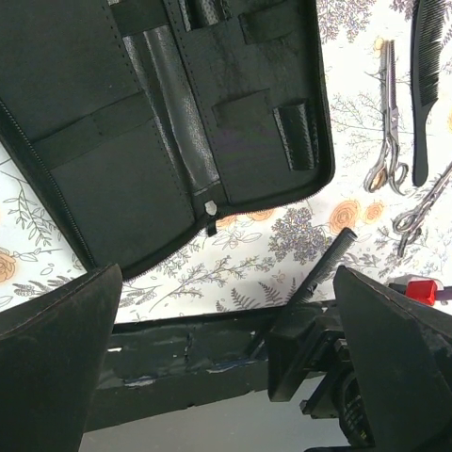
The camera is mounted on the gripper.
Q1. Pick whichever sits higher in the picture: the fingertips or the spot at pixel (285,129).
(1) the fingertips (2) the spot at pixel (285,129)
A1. 2

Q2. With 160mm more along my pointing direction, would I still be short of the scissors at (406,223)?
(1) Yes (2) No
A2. 1

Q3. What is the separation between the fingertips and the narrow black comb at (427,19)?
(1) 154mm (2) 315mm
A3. 2

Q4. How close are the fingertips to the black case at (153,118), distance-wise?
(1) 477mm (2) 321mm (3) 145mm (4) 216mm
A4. 3

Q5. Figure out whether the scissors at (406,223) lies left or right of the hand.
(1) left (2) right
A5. 2

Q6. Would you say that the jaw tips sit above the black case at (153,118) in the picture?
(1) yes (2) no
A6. 2

